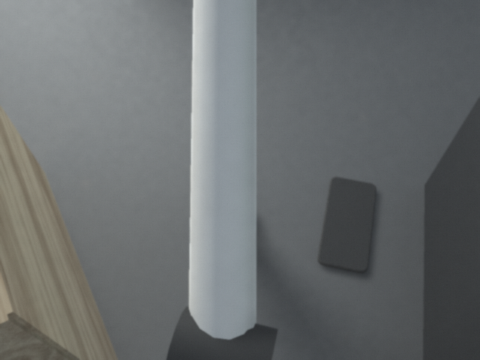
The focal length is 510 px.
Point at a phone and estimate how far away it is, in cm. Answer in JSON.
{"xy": [347, 225], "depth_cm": 74.3}
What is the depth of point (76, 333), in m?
0.472
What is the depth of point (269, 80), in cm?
89.2
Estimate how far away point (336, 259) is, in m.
0.717
